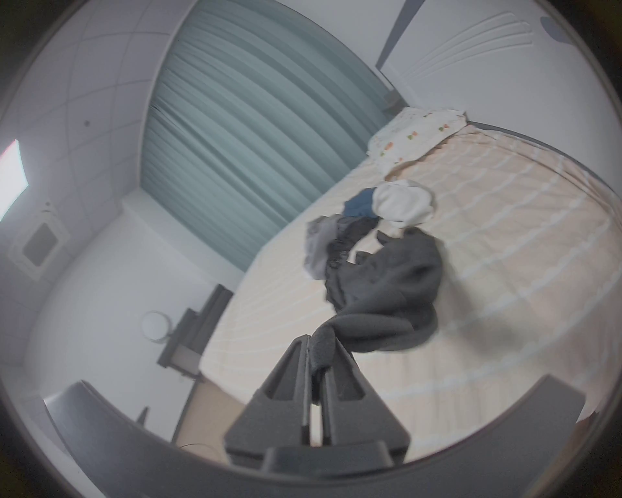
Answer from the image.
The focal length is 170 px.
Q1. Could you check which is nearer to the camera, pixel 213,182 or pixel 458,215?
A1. pixel 458,215

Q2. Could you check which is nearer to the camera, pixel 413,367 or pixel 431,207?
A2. pixel 413,367

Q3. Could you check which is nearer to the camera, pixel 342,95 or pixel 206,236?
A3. pixel 342,95

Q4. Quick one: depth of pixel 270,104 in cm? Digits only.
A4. 121.8

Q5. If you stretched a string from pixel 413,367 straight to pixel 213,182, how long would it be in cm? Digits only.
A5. 245.5

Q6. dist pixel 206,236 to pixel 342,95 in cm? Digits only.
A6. 283.3

